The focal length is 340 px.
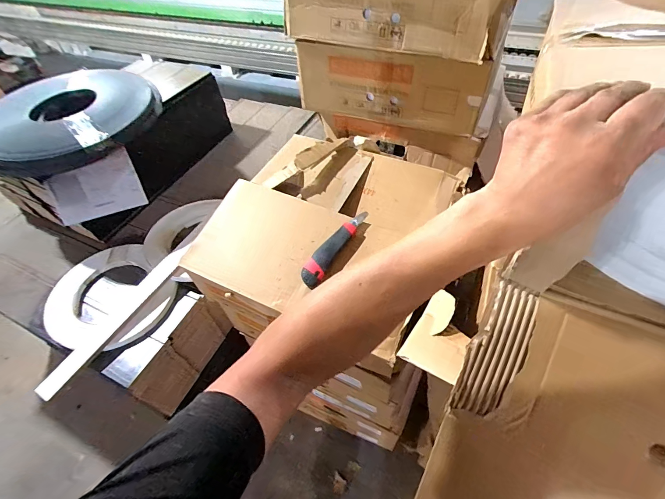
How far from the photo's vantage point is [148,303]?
860mm

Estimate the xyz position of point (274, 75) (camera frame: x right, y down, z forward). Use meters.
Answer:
(-0.419, -1.244, 2.412)

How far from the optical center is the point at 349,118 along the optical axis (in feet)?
2.923

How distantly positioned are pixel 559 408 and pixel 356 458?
51.26 inches

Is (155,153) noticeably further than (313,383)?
Yes

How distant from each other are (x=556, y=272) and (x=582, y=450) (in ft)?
0.609

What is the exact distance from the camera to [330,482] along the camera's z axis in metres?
1.396

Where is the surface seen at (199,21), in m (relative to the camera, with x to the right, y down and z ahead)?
(-0.768, -1.318, 1.951)

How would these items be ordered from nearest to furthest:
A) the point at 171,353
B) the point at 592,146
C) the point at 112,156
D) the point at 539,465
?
the point at 592,146, the point at 539,465, the point at 171,353, the point at 112,156

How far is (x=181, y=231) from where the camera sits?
1065mm

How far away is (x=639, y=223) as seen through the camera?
0.317 meters

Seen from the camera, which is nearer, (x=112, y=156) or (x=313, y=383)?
(x=313, y=383)

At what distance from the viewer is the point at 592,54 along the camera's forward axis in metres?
0.354

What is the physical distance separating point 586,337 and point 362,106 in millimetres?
722

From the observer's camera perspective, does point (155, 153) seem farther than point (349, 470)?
No

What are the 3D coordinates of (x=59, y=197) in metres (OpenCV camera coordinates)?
(-0.639, -0.122, 0.789)

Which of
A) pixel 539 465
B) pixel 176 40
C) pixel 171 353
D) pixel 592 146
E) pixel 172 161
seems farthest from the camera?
pixel 176 40

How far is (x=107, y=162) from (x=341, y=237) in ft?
2.567

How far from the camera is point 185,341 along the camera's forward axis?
0.886 meters

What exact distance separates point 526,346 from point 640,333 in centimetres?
10.6

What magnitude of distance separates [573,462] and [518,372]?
9.9cm

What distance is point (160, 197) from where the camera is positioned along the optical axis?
1144mm

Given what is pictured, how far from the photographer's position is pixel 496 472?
38.4cm
